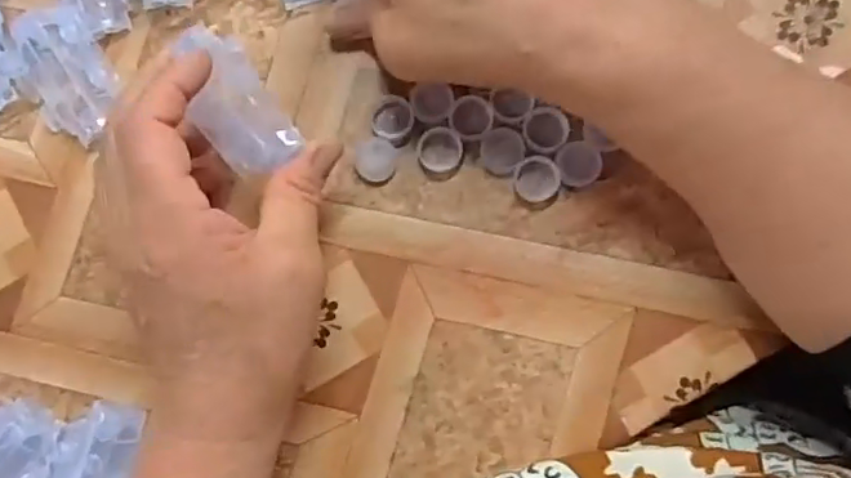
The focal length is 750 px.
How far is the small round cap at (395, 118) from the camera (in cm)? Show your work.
Edge pixels: (396, 96), (397, 147)
Actual size: about 2.4 cm
Apparent size = sqrt((397 - 396)^2 + (147 - 96)^2) = 51 px
Distance = focal length * actual size / apparent size = 750 * 2.4 / 51 = 35.3 cm
